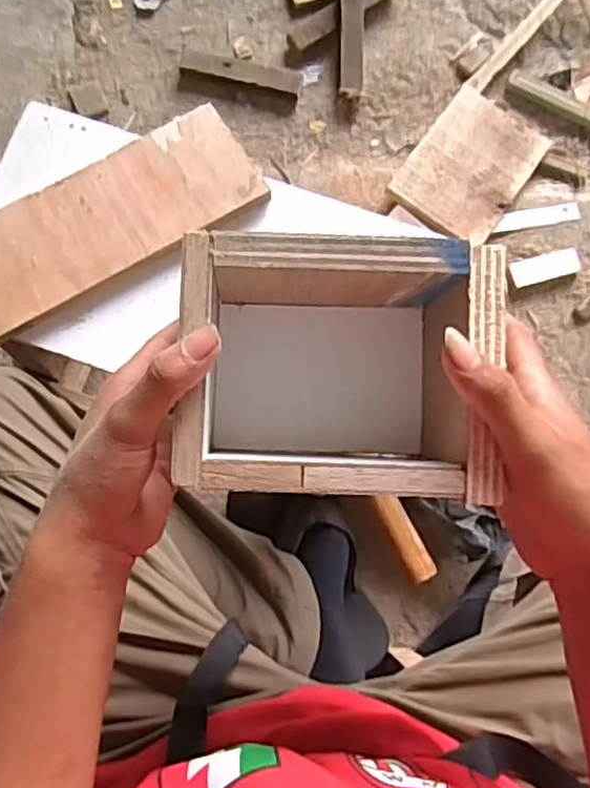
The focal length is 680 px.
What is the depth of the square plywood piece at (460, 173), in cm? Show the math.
Opposite edges: (509, 112), (426, 224)
Real size ≈ 18.5 cm
Size in the image = √((509 - 426)² + (224 - 112)²) = 139 px
Depth = focal length · real size / size in the image = 680 · 18.5 / 139 = 90.5 cm
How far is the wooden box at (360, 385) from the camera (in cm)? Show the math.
Opposite edges: (180, 335), (504, 335)
Real size ≈ 17.6 cm
Size in the image = 504 - 180 = 324 px
Depth = focal length · real size / size in the image = 680 · 17.6 / 324 = 36.9 cm
